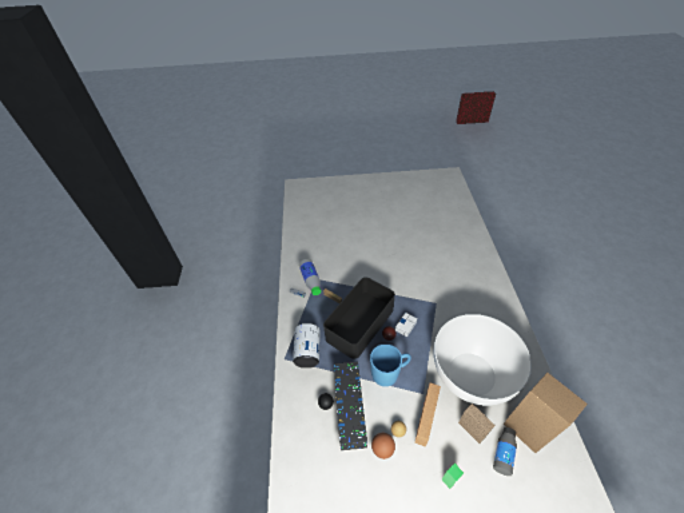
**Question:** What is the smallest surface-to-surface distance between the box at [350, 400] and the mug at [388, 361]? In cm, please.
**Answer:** 3.2 centimeters.

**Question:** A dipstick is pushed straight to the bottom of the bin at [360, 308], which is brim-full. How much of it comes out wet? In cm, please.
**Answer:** 7.9 centimeters.

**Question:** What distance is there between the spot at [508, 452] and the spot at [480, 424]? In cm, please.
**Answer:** 9.6 centimeters.

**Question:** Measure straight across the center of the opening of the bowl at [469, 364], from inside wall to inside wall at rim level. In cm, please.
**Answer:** 23.5 centimeters.

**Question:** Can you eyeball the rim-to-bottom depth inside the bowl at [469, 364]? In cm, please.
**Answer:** 11.9 centimeters.

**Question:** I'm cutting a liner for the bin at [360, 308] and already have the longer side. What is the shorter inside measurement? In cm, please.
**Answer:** 11.5 centimeters.

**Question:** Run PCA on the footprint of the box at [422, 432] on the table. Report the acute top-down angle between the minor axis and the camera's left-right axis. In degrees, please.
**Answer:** 24°.

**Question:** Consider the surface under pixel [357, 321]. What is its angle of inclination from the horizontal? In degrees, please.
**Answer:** 0°.

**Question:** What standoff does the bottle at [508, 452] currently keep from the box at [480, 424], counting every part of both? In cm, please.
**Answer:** 2.5 centimeters.

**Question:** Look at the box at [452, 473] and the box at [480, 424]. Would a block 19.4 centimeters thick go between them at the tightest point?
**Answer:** No.

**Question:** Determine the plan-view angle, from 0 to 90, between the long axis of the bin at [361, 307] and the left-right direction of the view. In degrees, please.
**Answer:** 54°.

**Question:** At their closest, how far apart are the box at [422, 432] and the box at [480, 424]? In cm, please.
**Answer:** 6.5 centimeters.

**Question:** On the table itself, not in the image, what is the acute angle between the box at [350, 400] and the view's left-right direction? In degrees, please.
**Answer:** 85°.

